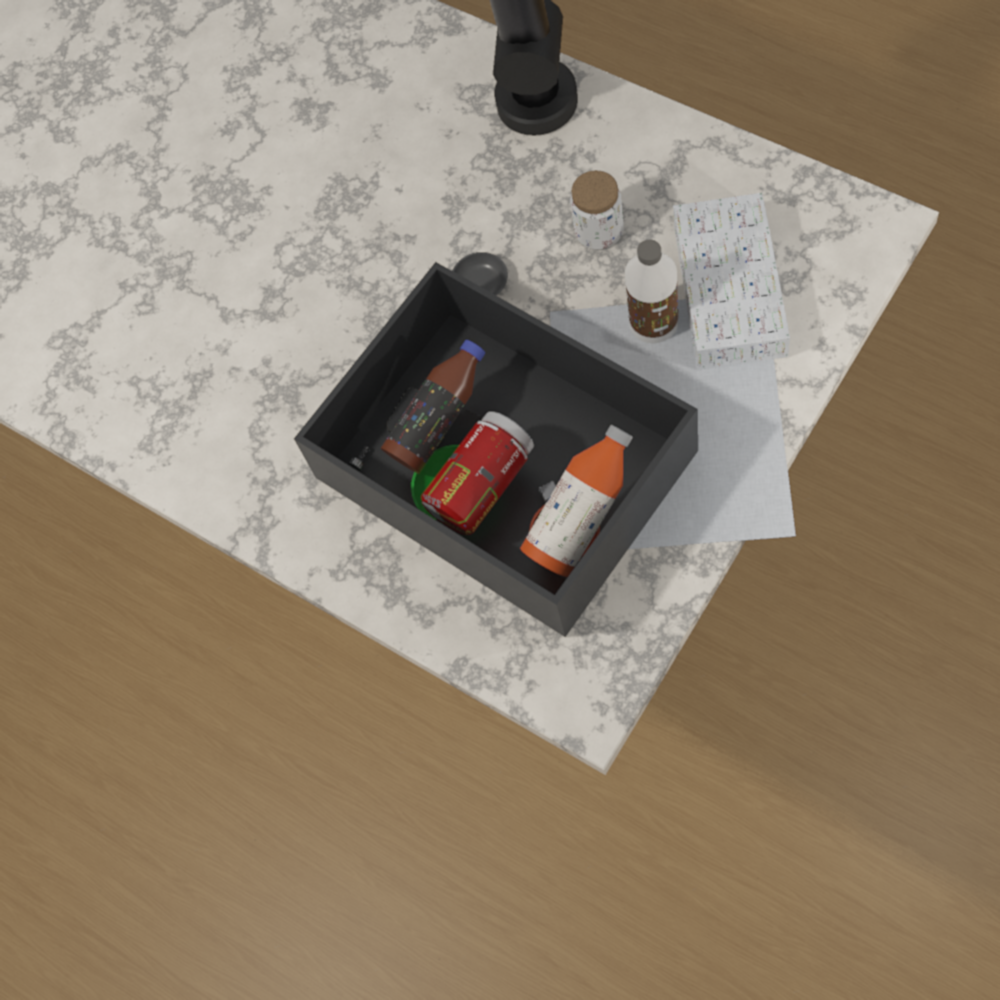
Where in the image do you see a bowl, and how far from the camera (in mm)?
[483,271], 2138 mm

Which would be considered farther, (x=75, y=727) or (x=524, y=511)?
(x=75, y=727)

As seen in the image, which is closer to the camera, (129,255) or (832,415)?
(129,255)

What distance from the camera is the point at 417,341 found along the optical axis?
207.3cm

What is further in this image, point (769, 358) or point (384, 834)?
point (384, 834)

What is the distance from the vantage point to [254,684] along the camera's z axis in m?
2.922

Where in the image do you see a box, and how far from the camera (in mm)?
(730, 281), 2027 mm

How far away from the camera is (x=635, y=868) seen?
270.2 cm

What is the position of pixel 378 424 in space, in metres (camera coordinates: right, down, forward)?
(-0.161, -0.100, 2.064)

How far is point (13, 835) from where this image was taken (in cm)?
286.3

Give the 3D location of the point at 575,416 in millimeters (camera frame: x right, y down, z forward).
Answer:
(98, -109, 2033)

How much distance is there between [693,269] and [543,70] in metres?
0.343

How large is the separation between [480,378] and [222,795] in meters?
1.147

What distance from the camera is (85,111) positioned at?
233.9 centimetres

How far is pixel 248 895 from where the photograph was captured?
9.074 feet

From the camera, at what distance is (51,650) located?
9.843 ft

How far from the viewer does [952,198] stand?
124.08 inches

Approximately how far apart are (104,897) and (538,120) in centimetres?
158.1

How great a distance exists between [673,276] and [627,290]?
6.4 cm
